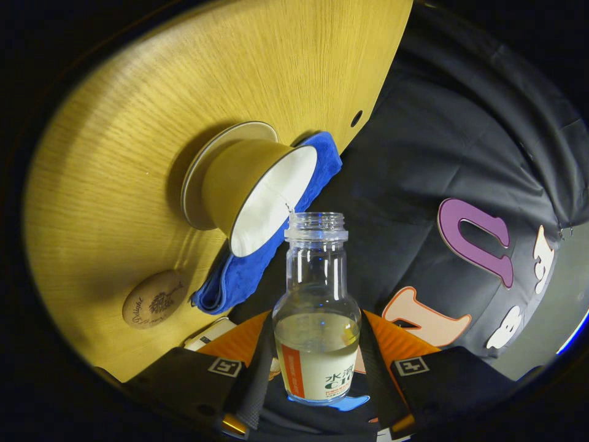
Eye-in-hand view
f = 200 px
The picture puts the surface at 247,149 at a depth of 11.3 cm.
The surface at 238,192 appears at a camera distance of 10.1 cm.
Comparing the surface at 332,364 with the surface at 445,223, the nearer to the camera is the surface at 332,364.
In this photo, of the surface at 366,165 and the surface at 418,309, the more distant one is the surface at 366,165.
